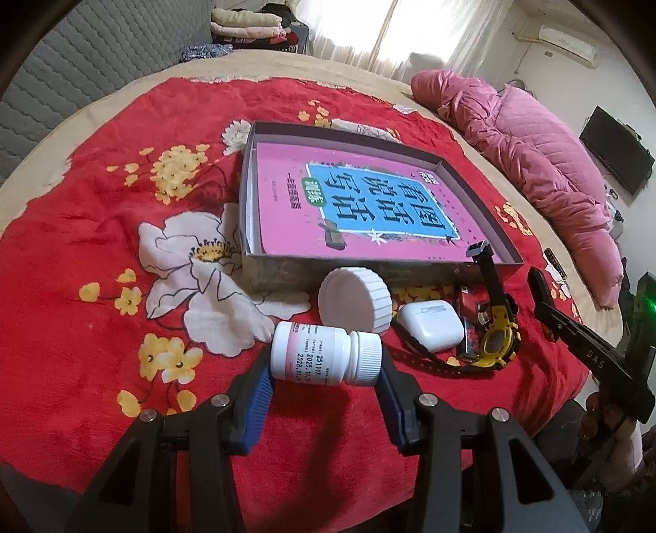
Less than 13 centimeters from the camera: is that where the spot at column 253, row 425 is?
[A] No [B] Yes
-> [B]
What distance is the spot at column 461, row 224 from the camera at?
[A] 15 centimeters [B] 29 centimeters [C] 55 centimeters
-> [B]
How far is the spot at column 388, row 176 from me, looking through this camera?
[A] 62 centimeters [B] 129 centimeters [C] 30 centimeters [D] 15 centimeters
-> [C]
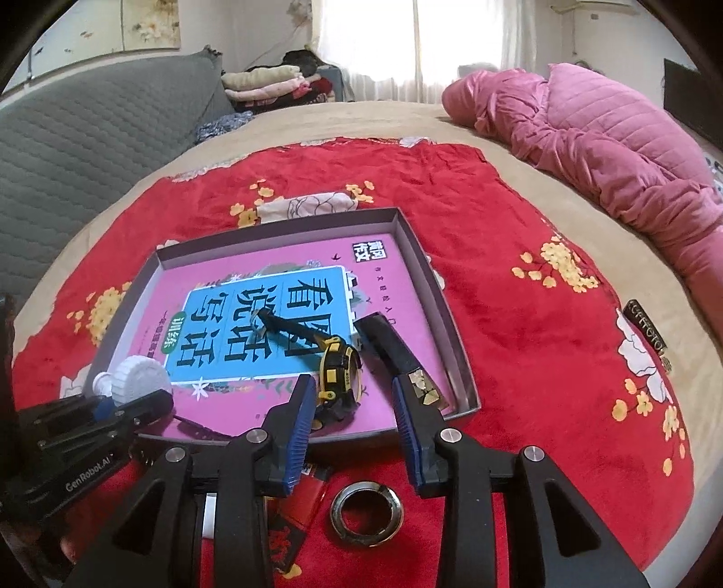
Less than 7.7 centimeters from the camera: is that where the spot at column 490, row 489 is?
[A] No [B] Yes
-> [B]
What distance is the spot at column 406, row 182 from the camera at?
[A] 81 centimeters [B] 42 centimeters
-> [B]
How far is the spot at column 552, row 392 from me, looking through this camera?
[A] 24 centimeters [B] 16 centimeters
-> [B]
